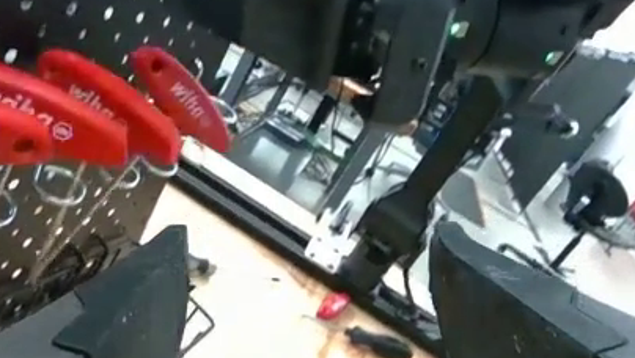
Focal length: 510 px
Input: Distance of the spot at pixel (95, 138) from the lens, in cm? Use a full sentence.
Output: The spot at pixel (95, 138) is at a depth of 18.4 cm.
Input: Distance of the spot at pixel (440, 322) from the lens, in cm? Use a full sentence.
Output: The spot at pixel (440, 322) is at a depth of 10.1 cm.
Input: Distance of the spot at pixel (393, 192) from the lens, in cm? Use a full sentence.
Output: The spot at pixel (393, 192) is at a depth of 66.6 cm.
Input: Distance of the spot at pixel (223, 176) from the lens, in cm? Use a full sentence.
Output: The spot at pixel (223, 176) is at a depth of 80.1 cm.
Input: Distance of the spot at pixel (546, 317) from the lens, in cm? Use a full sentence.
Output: The spot at pixel (546, 317) is at a depth of 7.1 cm.
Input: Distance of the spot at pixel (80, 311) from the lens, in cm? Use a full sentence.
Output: The spot at pixel (80, 311) is at a depth of 6.5 cm.
